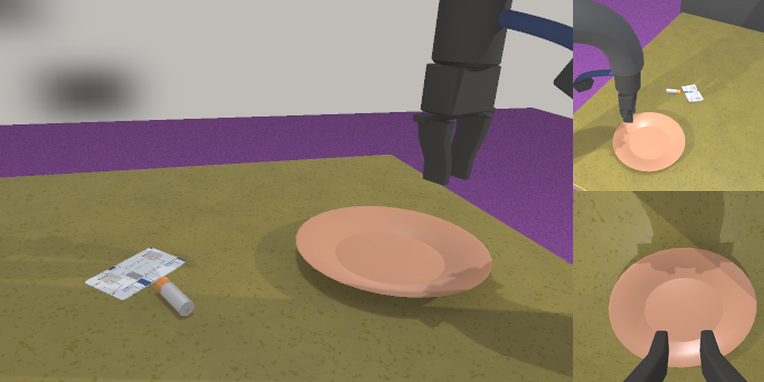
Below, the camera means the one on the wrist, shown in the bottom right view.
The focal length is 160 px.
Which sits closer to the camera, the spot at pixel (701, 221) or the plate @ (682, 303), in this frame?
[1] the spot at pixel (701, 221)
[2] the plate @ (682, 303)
1
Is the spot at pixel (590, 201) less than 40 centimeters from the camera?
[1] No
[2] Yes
2
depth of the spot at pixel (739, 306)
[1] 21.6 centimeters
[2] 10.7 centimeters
1
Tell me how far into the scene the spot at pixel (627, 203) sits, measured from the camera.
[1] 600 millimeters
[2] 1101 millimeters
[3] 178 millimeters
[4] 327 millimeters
3
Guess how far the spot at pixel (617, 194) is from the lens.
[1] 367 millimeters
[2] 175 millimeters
2
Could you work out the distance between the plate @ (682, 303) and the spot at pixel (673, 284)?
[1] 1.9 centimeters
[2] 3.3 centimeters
2
